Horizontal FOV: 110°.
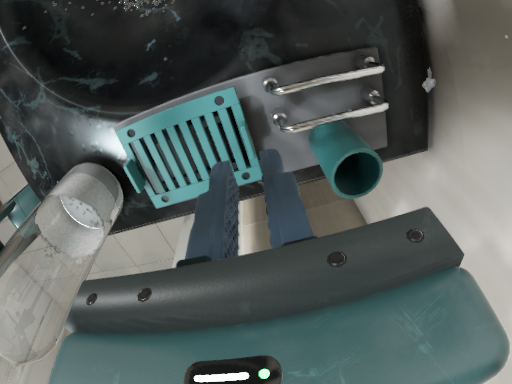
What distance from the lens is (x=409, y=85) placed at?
0.682 ft

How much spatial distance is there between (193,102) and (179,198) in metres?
0.092

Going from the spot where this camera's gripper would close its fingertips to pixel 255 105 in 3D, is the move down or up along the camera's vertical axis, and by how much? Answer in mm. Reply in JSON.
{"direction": "up", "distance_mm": 58}

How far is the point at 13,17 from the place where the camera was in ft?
0.489

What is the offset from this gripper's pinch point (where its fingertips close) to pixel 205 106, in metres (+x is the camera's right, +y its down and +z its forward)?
(-0.035, -0.053, 0.044)

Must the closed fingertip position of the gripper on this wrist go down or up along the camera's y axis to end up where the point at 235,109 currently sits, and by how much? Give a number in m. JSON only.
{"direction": "up", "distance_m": 0.051}

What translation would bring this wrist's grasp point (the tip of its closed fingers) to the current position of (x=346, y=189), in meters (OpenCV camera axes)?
(0.071, 0.011, 0.037)

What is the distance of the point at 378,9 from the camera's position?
6.73 inches

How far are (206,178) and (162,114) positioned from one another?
6.8 centimetres

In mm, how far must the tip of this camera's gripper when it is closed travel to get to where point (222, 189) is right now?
33

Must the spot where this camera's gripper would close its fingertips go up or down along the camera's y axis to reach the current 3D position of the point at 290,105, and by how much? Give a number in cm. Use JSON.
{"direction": "up", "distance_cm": 5.9}

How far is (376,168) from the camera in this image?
17.7 cm

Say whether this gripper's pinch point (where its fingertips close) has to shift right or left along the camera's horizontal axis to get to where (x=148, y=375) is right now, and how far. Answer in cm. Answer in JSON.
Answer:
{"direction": "left", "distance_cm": 1.8}

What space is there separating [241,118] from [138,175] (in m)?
0.103

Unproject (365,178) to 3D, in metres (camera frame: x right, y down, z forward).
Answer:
(0.083, -0.010, 0.189)

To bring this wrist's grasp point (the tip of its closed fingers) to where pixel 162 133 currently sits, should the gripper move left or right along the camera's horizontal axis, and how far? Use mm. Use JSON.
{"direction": "left", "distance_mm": 72}

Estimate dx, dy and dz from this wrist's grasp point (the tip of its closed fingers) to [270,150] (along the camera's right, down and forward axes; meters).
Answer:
(0.012, -0.010, -0.011)

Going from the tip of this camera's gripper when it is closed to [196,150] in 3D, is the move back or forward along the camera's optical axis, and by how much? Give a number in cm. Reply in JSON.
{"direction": "forward", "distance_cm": 6.3}

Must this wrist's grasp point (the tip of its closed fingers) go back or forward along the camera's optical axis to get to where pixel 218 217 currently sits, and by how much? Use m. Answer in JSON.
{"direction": "back", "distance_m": 0.046}

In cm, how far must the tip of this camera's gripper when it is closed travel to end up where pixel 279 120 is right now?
6.0
